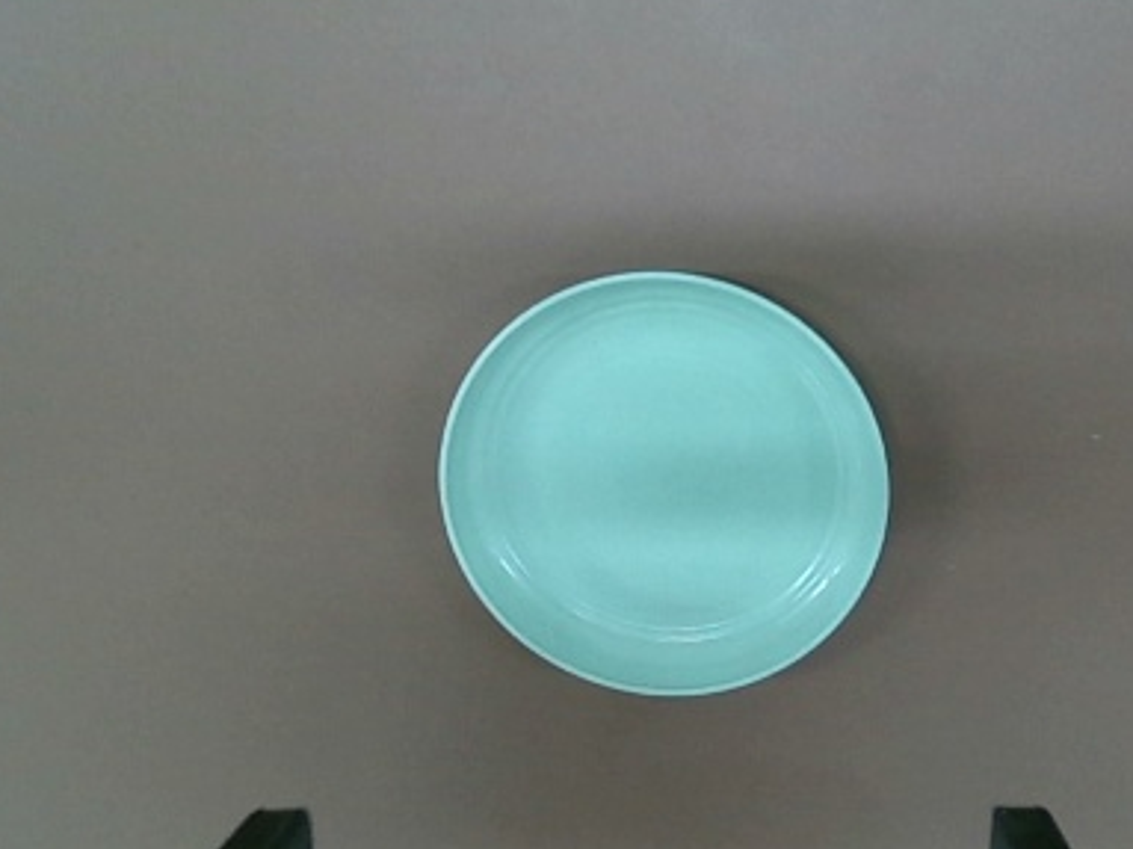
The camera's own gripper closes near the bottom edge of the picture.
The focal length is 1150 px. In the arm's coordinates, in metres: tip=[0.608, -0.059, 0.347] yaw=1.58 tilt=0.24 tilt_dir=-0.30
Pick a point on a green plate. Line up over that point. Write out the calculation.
Green plate: pixel (664, 454)
Spot straight below the gripper: (758, 307)
Offset right in the picture ≈ -0.044 m
Offset up in the picture ≈ -0.072 m
Picture right, in the arm's axes = (cos(yaw), sin(yaw)) = (cos(1.58), sin(1.58)) = (-0.009, 1.000)
Picture up, in the arm's axes = (-sin(yaw), cos(yaw)) = (-1.000, -0.009)
Move = offset right × picture right + offset up × picture up = -0.044 × (-0.009, 1.000) + (-0.072) × (-1.000, -0.009) = (0.072, -0.043) m
Target = tip + move = (0.608, -0.059) + (0.072, -0.043) = (0.680, -0.102) m
Length of the move = √(0.072² + (-0.043)²) = 0.084 m
Lined up to begin with (within 0.02 m)? 0.084 ≥ 0.02, so no
